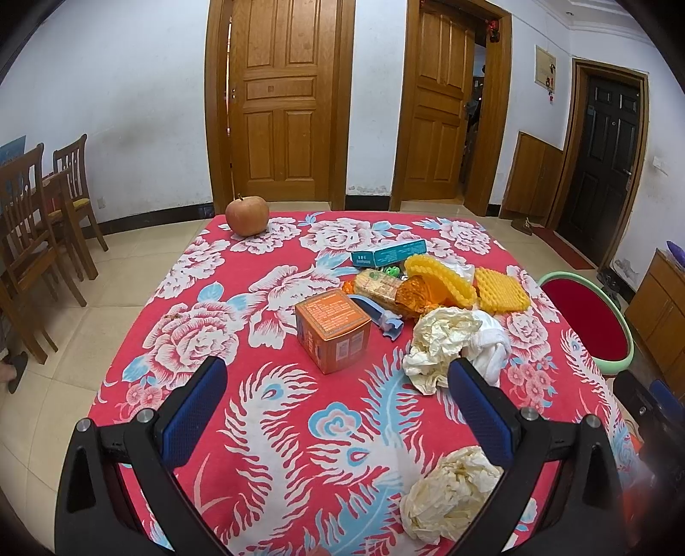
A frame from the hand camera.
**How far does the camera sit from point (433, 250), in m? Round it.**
0.4 m.

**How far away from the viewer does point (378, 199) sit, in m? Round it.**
1.9 m.

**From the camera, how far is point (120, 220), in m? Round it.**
1.6 m.

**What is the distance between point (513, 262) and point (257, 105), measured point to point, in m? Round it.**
2.0 m.

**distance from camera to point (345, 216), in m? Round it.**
0.5 m.

